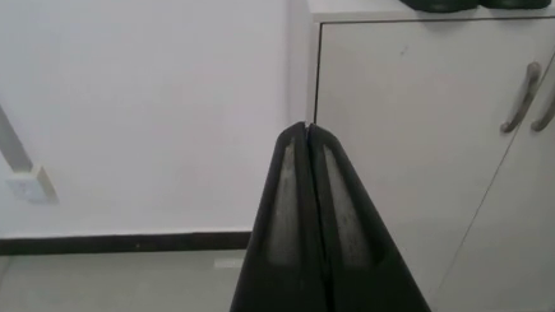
### Work out which of the spot at pixel [91, 13] and the spot at pixel [442, 176] is closer to the camera.
The spot at pixel [442, 176]

### Work out which of the spot at pixel [165, 26] and the spot at pixel [152, 133] is closer to the camera.
The spot at pixel [165, 26]

### Work out which of the spot at pixel [258, 22] and the spot at pixel [401, 157] is closer to the camera.
The spot at pixel [401, 157]

### What distance separates the spot at pixel [442, 176] from the spot at pixel [401, 157]?
6.4 cm

### Calculate the distance from the spot at pixel [165, 26] to the spot at pixel [419, 164].
39.6 cm

